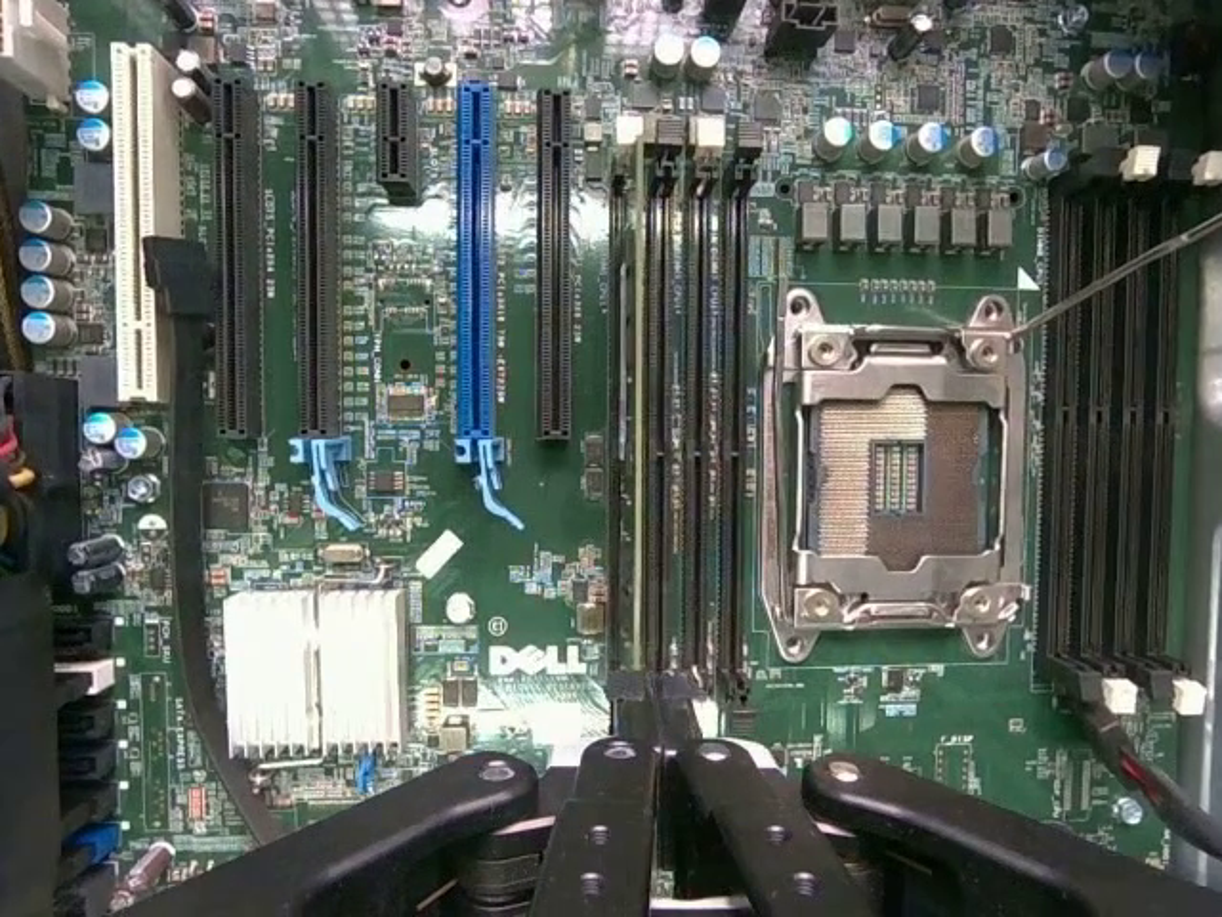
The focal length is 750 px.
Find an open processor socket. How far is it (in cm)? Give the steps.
Position in the image: (896, 469)
Endpoints: (892, 328), (895, 628)
Span in pixels = sqrt((895 - 892)**2 + (628 - 328)**2) = 300 px
Actual span ~ 8.3 cm
Distance = focal length * actual span / span in pixels = 750 * 8.3 / 300 = 20.8 cm
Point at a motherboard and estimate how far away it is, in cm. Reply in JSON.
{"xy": [480, 575], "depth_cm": 20.4}
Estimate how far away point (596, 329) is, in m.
0.204
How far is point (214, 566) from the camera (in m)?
0.199
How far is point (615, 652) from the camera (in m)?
0.206
